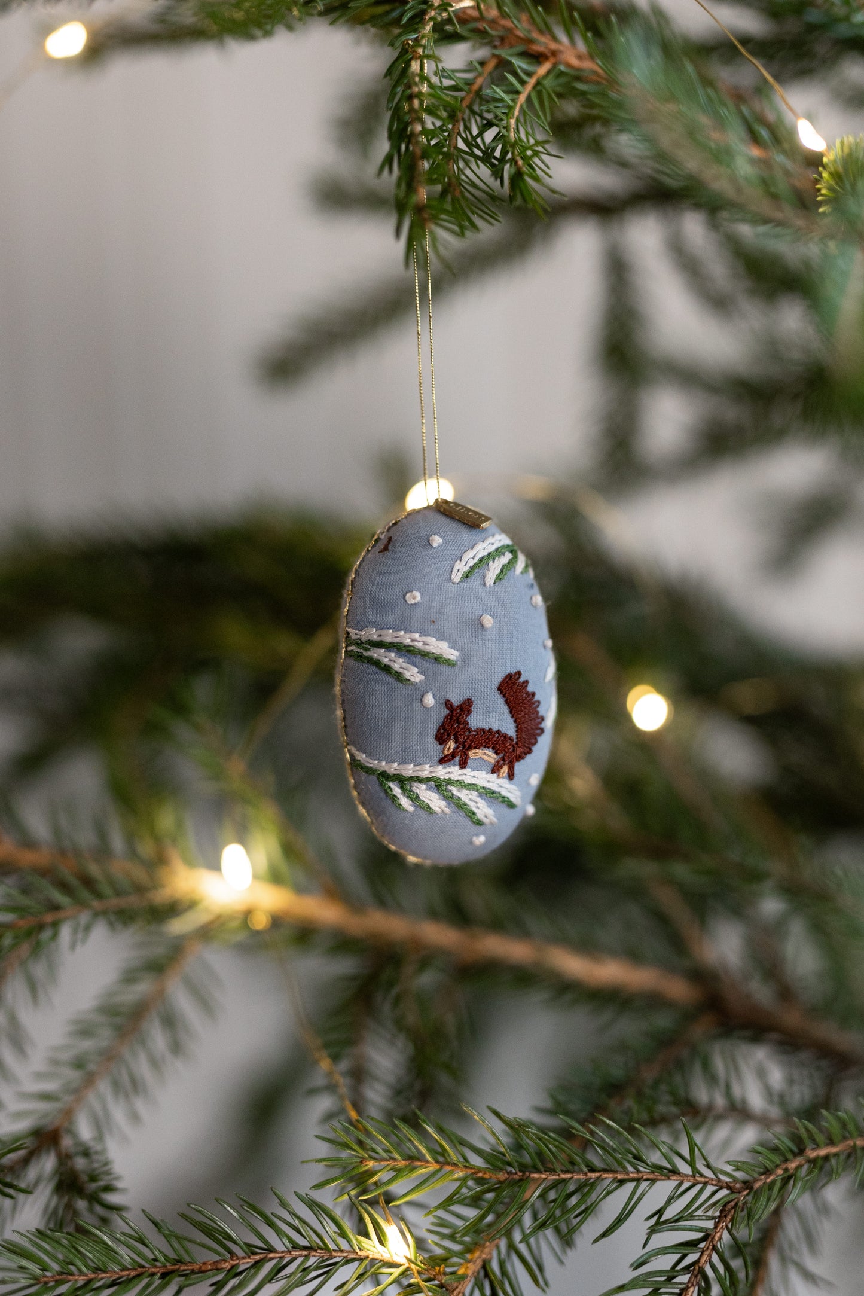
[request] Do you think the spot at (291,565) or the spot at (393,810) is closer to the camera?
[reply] Going with the spot at (393,810).
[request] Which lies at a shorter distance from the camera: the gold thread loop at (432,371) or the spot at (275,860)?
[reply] Closer: the gold thread loop at (432,371)
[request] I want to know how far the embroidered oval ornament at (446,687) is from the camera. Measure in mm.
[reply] Estimated at 318 mm.
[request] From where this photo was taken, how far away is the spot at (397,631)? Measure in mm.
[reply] Looks like 317 mm.
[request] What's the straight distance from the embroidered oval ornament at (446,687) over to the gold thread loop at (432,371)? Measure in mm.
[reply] About 74 mm, straight-line.
